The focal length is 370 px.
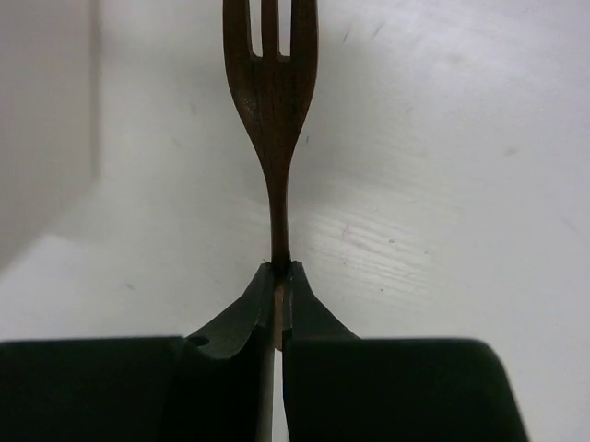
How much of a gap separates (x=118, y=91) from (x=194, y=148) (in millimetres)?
41

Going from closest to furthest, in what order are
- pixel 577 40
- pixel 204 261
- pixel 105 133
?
pixel 577 40 → pixel 105 133 → pixel 204 261

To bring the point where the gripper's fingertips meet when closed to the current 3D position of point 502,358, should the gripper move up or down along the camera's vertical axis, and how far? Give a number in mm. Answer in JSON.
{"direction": "down", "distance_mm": 57}

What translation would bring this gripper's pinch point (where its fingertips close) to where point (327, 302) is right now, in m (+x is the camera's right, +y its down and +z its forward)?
(0.022, 0.024, 0.050)

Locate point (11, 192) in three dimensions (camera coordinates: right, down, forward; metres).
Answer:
(-0.150, -0.016, 0.189)

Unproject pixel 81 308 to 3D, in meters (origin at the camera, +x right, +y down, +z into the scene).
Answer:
(-0.133, 0.053, 0.222)

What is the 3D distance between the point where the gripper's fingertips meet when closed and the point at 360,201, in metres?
0.05

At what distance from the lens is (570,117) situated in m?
0.15

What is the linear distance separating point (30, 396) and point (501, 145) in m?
0.17

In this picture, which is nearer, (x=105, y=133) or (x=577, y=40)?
(x=577, y=40)

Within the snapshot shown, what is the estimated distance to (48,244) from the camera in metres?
0.20

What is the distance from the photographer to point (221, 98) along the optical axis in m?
0.16

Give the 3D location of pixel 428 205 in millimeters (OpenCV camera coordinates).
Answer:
(62, -8, 170)

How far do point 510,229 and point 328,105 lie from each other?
104mm

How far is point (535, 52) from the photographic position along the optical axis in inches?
5.51

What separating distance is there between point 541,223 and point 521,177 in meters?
0.03

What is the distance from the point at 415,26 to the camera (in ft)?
0.46

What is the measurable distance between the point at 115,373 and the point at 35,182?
0.643ft

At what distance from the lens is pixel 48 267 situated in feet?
0.69

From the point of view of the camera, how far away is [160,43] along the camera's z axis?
0.15 metres

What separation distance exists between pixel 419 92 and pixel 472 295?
107 millimetres

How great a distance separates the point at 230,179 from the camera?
176 mm

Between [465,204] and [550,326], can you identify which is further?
[550,326]

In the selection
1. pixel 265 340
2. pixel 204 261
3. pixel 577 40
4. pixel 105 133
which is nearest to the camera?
pixel 265 340

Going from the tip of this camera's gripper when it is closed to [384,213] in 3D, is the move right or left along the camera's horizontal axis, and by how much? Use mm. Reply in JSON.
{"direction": "right", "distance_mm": 47}

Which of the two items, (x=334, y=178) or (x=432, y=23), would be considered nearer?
(x=432, y=23)

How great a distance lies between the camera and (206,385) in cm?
4.2
